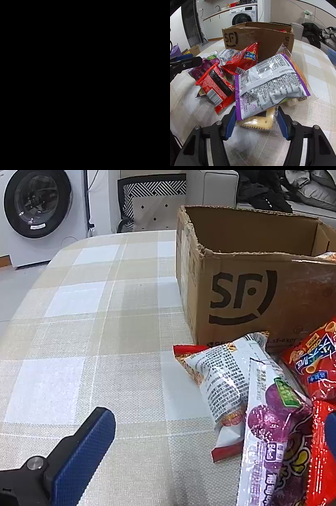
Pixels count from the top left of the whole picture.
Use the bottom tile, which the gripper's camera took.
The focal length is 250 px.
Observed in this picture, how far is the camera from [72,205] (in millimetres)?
1935

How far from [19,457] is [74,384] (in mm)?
116

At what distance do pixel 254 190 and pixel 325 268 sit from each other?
188.0cm

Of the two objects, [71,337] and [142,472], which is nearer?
[142,472]

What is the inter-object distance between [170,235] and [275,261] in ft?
1.706

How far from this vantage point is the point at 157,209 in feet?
8.743

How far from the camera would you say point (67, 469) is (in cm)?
7.6

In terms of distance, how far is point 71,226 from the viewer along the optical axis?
6.801 feet

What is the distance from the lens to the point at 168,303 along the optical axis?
0.421 metres

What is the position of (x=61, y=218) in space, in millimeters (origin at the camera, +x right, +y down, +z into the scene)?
(-996, -1030, 1947)

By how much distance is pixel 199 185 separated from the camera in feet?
5.773

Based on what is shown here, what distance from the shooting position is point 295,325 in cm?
27.6

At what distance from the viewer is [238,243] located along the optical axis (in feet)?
1.458

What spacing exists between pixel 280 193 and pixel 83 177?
171.4 centimetres

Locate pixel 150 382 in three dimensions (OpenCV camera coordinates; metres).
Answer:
(-0.022, 0.051, 0.296)

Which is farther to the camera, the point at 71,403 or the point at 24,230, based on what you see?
the point at 24,230

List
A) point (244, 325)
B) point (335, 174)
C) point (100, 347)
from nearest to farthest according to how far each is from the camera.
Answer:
point (244, 325)
point (100, 347)
point (335, 174)

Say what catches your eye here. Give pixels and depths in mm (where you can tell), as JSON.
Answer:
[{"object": "purple grape bag", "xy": [276, 449]}, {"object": "washing machine", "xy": [38, 199], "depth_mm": 1826}, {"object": "open SF cardboard box", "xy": [268, 293], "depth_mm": 250}, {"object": "checked tablecloth", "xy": [71, 342], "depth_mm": 358}]
